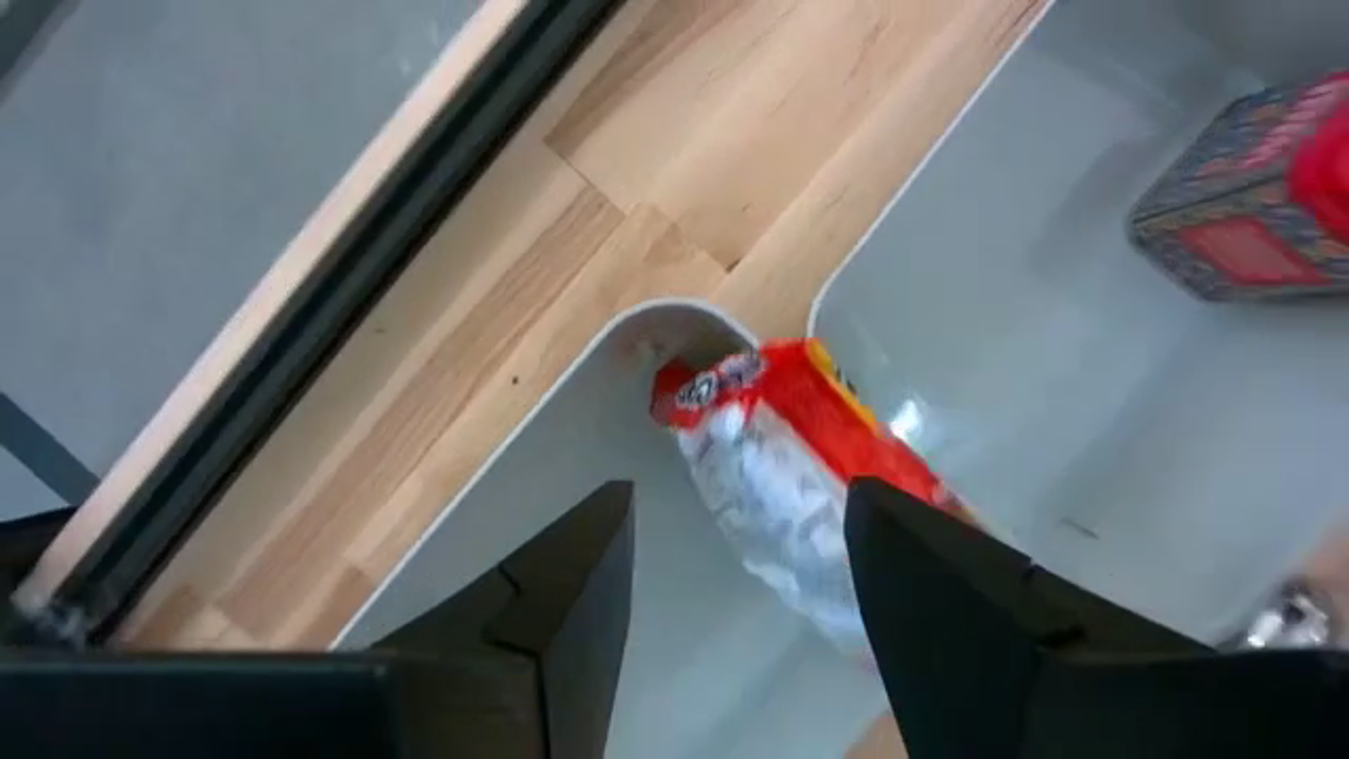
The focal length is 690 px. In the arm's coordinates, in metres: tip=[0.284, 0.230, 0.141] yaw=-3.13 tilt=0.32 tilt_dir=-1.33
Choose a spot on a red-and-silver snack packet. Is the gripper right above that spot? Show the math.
Red-and-silver snack packet: pixel (785, 454)
Where the gripper would land: (742, 476)
Gap right in the image ≈ 0.008 m
Gap up in the image ≈ 0.005 m
Image right, in the arm's axes = (cos(yaw), sin(yaw)) = (cos(-3.13), sin(-3.13)) = (-1.000, -0.012)
Image up, in the arm's axes = (-sin(yaw), cos(yaw)) = (0.012, -1.000)
Move = gap right × image right + gap up × image up = 0.008 × (-1.000, -0.012) + 0.005 × (0.012, -1.000) = (-0.008, -0.005) m
Target = tip + move = (0.284, 0.230) + (-0.008, -0.005) = (0.276, 0.225) m
Distance to move = √((-0.008)² + (-0.005)²) = 0.009 m
Lined up (within 0.02 m)? 0.009 < 0.02, so yes
